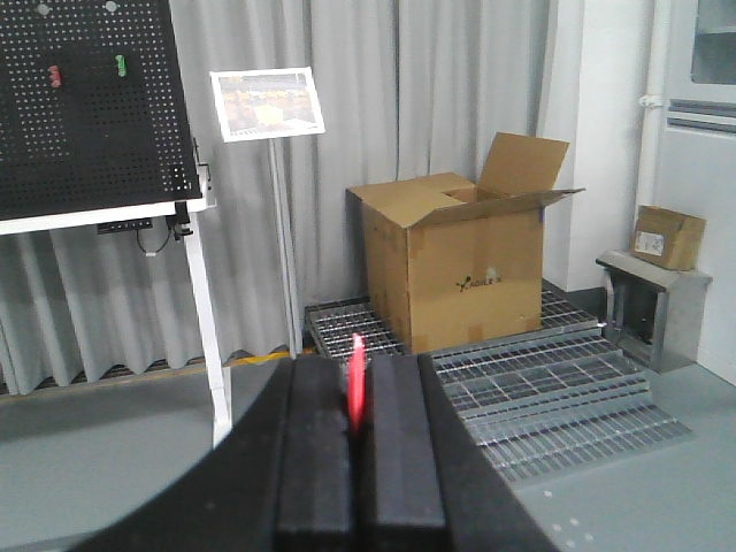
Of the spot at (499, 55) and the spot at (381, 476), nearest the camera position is the spot at (381, 476).
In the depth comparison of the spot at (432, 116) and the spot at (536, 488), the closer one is the spot at (536, 488).
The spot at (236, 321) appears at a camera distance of 7.5 ft.
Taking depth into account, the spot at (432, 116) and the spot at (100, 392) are 5.4 ft apart.
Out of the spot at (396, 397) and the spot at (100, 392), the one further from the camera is the spot at (100, 392).
